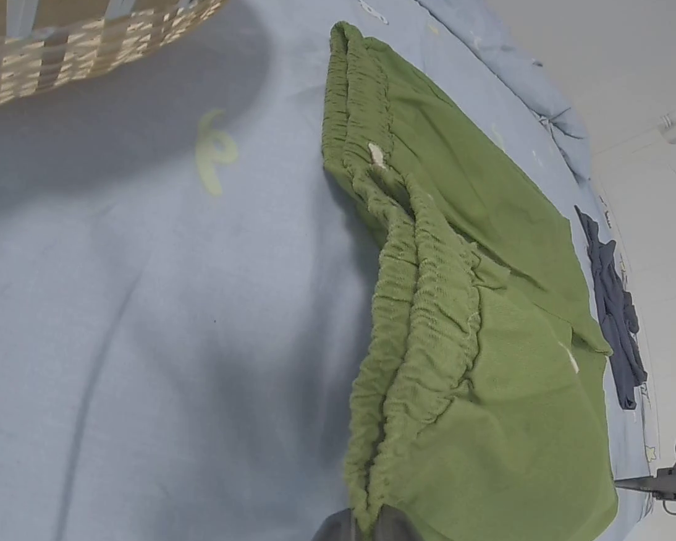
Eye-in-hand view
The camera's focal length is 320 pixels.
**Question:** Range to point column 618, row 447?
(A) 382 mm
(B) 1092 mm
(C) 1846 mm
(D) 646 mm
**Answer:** (A) 382 mm

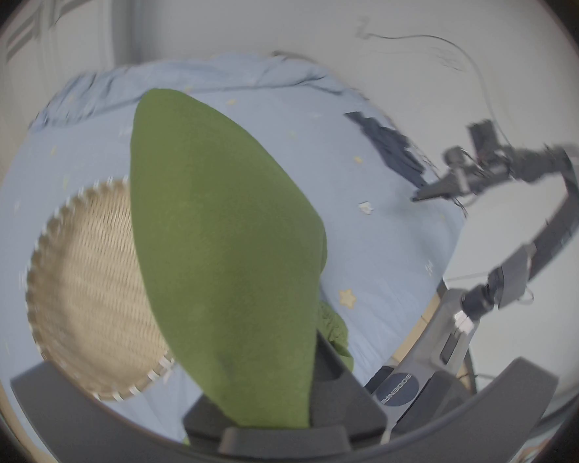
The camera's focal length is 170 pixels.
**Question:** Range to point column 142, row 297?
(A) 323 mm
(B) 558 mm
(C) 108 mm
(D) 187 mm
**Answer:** (D) 187 mm

